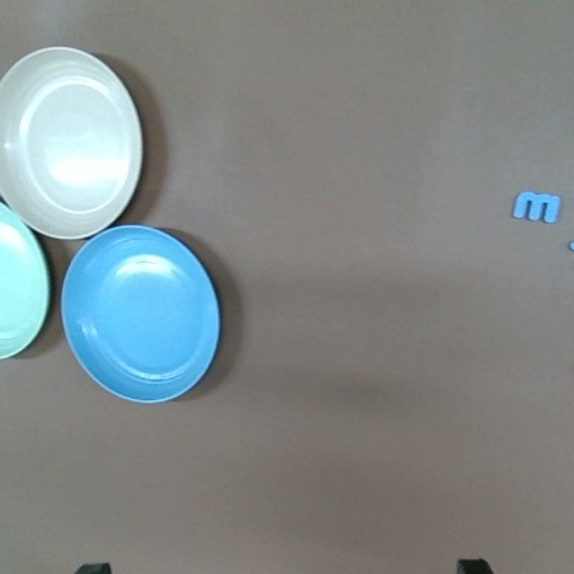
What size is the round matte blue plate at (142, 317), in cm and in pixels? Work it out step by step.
Real size ≈ 19.8 cm
Opposite edges: (141, 225), (141, 401)
Size in pixels = 401 − 225 = 176 px
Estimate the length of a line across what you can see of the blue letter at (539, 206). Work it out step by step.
Real size ≈ 3.7 cm
Opposite edges: (516, 204), (558, 209)
Size in pixels = √((558 − 516)² + (209 − 204)²) = 42 px
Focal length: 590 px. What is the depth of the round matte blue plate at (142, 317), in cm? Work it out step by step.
Depth = focal length × real size / size in pixels = 590 × 19.8 / 176 = 66.4 cm
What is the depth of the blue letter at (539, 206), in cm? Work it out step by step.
Depth = focal length × real size / size in pixels = 590 × 3.7 / 42 = 52.0 cm
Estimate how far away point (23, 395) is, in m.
0.748
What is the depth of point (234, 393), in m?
0.660
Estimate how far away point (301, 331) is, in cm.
62.2
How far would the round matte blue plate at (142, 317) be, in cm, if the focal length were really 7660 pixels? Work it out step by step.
Depth = focal length × real size / size in pixels = 7660 × 19.8 / 176 = 861.8 cm
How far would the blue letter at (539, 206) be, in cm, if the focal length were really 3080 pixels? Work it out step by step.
Depth = focal length × real size / size in pixels = 3080 × 3.7 / 42 = 271.3 cm
